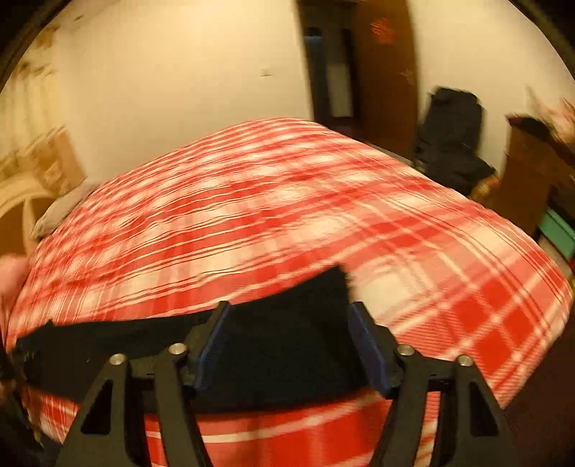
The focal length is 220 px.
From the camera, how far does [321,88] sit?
10.050 feet

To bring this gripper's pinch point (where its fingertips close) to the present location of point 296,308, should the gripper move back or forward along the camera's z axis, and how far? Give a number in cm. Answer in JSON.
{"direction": "forward", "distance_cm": 5.7}

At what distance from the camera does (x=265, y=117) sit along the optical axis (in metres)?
2.058

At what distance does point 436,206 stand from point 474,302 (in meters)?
0.213

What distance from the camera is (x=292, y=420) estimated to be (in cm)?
12.0

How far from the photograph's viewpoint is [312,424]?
4.51 inches

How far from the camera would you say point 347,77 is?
10.453 feet

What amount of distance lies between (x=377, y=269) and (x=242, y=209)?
315 mm

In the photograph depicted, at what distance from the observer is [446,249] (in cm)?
20.0

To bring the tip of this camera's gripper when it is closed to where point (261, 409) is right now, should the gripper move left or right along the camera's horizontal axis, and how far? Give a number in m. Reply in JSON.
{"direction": "left", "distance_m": 0.021}

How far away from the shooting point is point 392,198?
35.1cm

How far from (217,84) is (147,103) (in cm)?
74.7

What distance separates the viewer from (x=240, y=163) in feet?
2.190

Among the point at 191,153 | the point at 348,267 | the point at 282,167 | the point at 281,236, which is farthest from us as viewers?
the point at 191,153

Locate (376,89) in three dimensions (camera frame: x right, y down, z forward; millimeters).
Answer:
(1041, -1868, 1981)

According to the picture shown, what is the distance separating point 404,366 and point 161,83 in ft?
8.322

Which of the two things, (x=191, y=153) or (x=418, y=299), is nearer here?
(x=418, y=299)

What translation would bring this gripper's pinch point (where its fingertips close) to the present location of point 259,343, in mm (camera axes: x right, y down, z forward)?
(-25, 40, 35)

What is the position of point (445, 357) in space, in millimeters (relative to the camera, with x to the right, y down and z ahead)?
(115, 81, 117)

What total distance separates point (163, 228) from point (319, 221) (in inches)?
13.91

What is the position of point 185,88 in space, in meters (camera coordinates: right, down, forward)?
(-1.028, -1.577, 1.593)

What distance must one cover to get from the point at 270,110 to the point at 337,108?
7.276ft

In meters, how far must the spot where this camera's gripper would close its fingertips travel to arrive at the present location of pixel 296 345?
0.048

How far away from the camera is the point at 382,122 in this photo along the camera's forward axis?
2.194 metres

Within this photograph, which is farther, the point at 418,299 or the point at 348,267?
the point at 348,267

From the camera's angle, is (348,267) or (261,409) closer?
(261,409)

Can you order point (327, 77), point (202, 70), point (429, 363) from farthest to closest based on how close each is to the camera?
point (327, 77), point (202, 70), point (429, 363)
